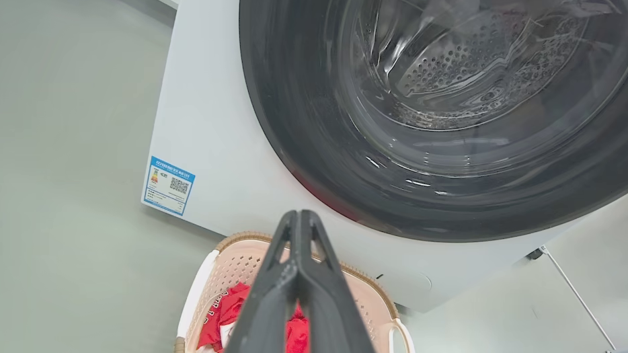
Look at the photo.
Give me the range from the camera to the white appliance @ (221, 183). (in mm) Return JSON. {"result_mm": 505}
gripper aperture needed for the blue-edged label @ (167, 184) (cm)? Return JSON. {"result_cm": 6.9}
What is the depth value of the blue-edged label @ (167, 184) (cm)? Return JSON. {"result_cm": 52.6}
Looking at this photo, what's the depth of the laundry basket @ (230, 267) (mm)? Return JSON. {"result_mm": 485}
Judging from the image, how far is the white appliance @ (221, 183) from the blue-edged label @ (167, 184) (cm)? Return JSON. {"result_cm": 9.3}
